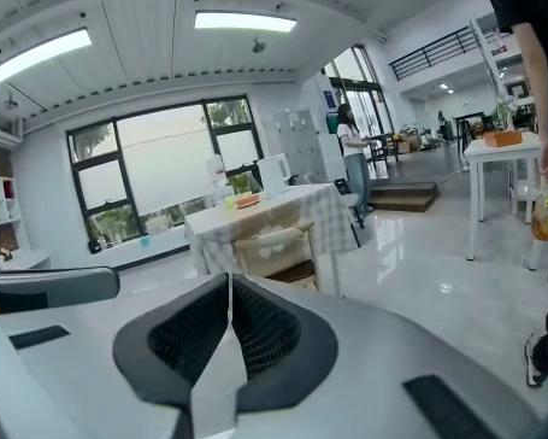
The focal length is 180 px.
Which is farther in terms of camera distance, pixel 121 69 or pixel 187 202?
pixel 187 202

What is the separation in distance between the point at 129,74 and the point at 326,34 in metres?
3.308

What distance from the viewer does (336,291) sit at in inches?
48.63

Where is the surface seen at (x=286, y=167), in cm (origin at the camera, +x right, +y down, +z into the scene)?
(8.8, -35.1, 120.4)

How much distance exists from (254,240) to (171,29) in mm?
2533

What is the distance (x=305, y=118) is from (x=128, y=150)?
10.797 ft

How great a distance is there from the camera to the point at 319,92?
12.301 ft

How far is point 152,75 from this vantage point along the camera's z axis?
1.841m

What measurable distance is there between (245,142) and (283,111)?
0.989 metres

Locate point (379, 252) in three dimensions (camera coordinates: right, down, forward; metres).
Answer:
(0.982, 0.322, 1.645)

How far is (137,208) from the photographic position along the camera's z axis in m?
2.526

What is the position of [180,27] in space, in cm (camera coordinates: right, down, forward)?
(-98.2, -222.7, 119.3)

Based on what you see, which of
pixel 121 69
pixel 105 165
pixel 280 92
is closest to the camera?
pixel 121 69

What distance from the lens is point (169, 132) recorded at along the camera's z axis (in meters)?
2.592

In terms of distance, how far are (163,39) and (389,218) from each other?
362.0 centimetres

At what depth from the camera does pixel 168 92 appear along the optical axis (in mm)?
2241

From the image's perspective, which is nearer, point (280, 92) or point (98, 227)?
point (98, 227)

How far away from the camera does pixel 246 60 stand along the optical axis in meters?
2.426

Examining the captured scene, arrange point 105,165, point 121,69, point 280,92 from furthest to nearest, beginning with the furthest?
point 280,92, point 105,165, point 121,69

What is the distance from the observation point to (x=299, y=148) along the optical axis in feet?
10.272

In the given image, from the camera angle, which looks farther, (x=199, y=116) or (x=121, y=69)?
(x=199, y=116)

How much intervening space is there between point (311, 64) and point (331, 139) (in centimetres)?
162.9

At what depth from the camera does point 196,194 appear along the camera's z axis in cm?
302.7
